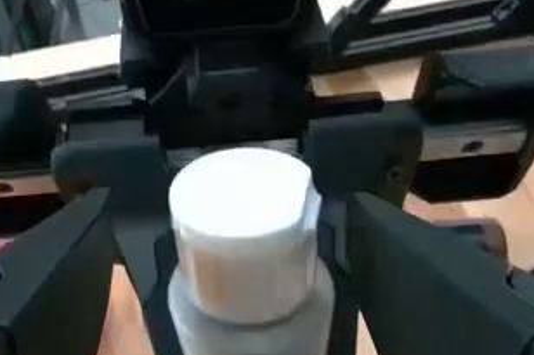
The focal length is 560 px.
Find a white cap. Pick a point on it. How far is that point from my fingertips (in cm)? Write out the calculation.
Where the fingertips would meet: at (236, 228), depth ≈ 11.0 cm
White cap: at (243, 196), depth ≈ 10.0 cm
Forward = object depth - fingertip depth = 10.0 - 11.0 = -1.0 cm
Right of the fingertips ≈ 0.0 cm
Down from the fingertips ≈ -0.7 cm
Distance = √(forward² + right² + down²) = √((-1.0)² + 0.0² + (-0.7)²) = 1.2 cm
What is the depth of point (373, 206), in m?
0.098
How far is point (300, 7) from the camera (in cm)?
15.2
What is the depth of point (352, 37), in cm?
56.8
